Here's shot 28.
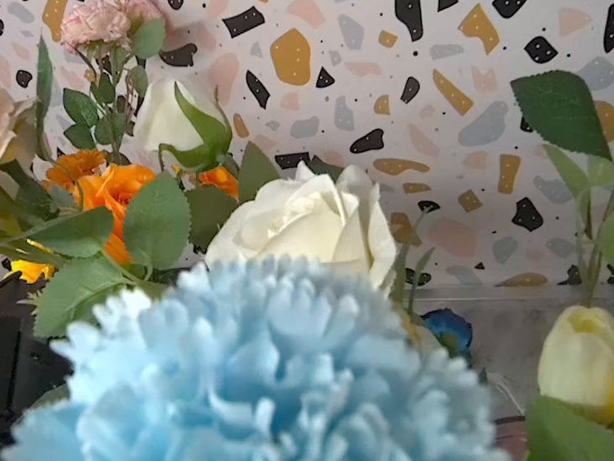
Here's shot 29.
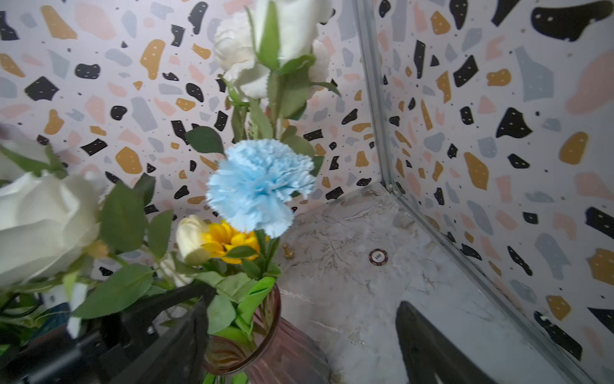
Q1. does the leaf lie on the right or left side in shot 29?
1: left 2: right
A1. 1

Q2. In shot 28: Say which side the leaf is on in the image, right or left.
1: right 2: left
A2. 1

